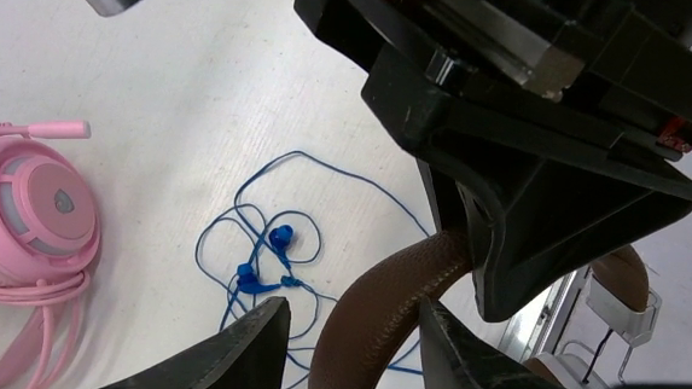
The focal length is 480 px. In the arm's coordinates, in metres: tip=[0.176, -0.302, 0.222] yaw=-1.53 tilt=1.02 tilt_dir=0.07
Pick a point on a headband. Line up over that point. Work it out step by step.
Headband: pixel (389, 283)
Spot straight below the gripper: (354, 311)
Offset right in the picture ≈ 0.012 m
Offset up in the picture ≈ 0.009 m
Picture right, in the arm's axes = (cos(yaw), sin(yaw)) = (cos(-1.53), sin(-1.53)) = (0.041, -0.999)
Picture up, in the arm's axes = (-sin(yaw), cos(yaw)) = (0.999, 0.041)
Move = offset right · picture right + offset up · picture up = 0.012 · (0.041, -0.999) + 0.009 · (0.999, 0.041) = (0.009, -0.012) m
Target = tip + move = (0.176, -0.302) + (0.009, -0.012) = (0.185, -0.314) m
Length of the move = √(0.009² + (-0.012)²) = 0.015 m
Lined up before the move (within 0.02 m)? 0.015 < 0.02, so yes
